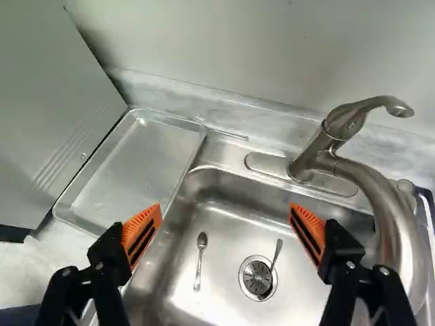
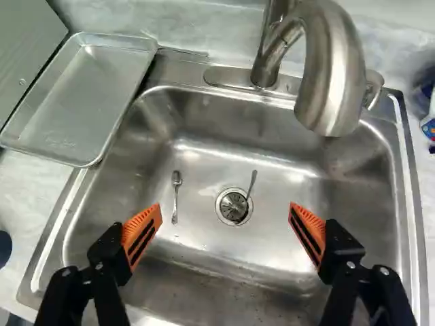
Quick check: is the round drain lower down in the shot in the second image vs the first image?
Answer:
no
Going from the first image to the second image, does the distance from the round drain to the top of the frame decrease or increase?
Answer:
decrease
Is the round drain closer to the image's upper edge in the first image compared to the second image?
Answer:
no
